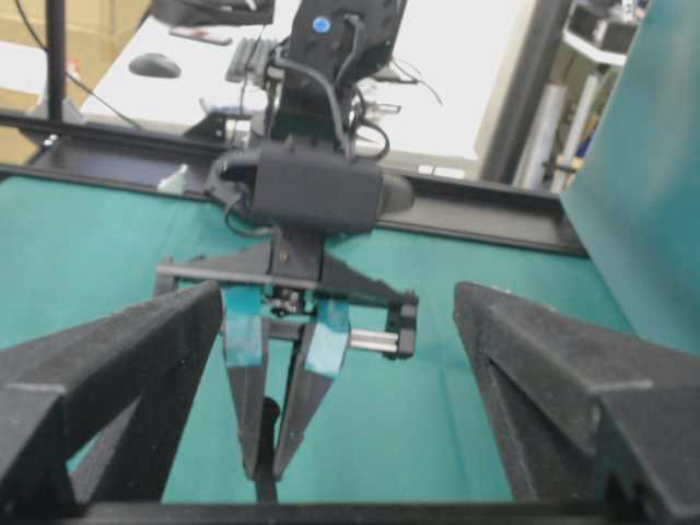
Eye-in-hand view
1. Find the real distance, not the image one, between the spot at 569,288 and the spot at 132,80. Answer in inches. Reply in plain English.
35.3in
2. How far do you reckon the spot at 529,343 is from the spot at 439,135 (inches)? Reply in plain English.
My estimate is 48.9in.
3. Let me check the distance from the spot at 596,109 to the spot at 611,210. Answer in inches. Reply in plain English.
Roughly 74.3in in a straight line.
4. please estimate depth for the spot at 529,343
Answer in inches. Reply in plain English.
I'd estimate 4.4in.
